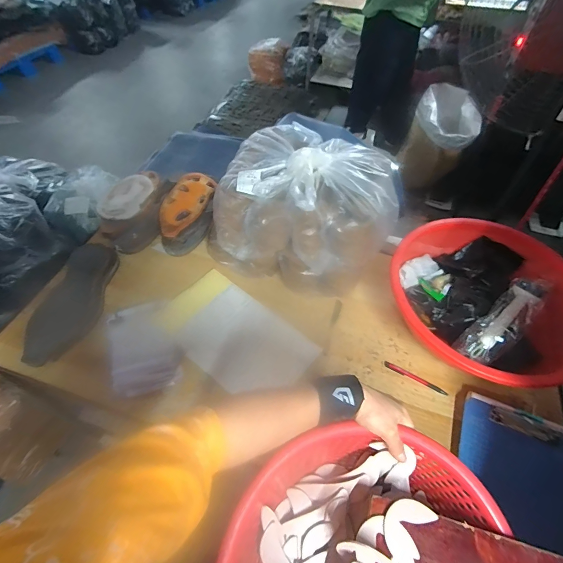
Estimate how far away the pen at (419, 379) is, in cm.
72.2
